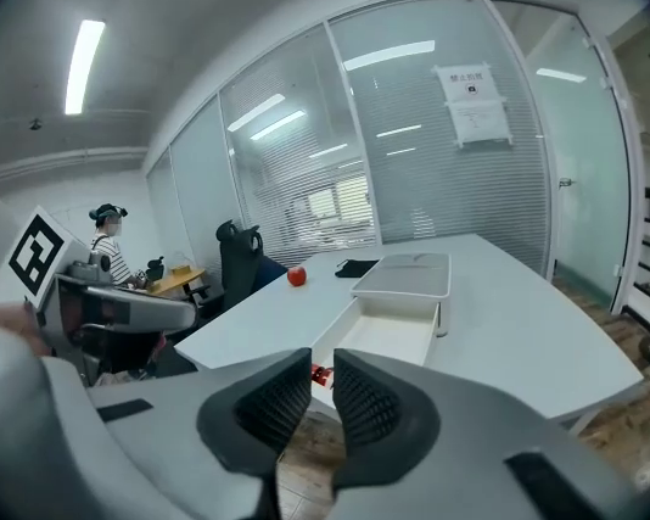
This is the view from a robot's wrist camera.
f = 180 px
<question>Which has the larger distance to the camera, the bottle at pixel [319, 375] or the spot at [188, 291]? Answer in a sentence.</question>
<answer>Between the bottle at pixel [319, 375] and the spot at [188, 291], the greater distance from the camera belongs to the spot at [188, 291].</answer>
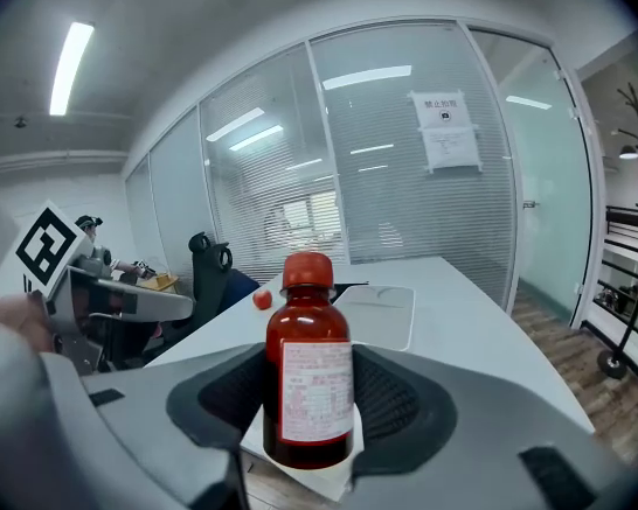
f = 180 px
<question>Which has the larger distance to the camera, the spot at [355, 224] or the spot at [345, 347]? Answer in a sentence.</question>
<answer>Between the spot at [355, 224] and the spot at [345, 347], the greater distance from the camera belongs to the spot at [355, 224].</answer>
